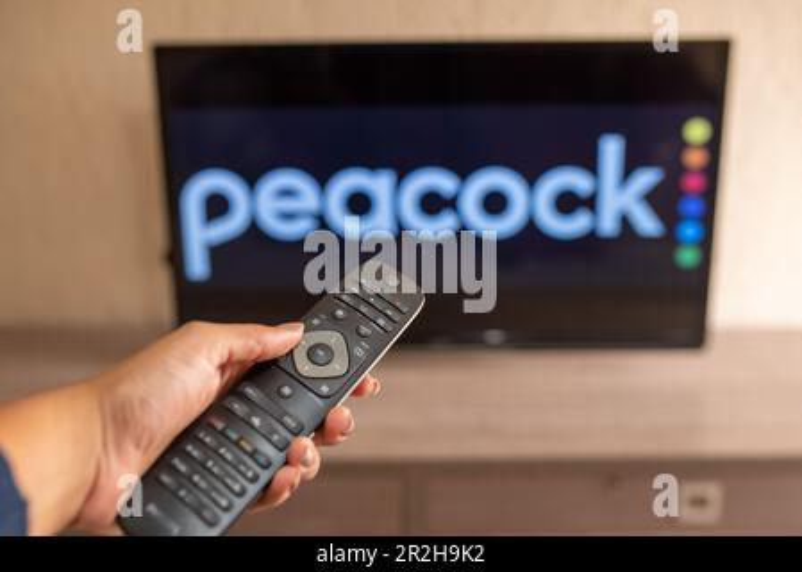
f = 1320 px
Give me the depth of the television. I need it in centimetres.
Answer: 167
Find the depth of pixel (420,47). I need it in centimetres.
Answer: 163
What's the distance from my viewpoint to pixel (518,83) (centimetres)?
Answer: 165
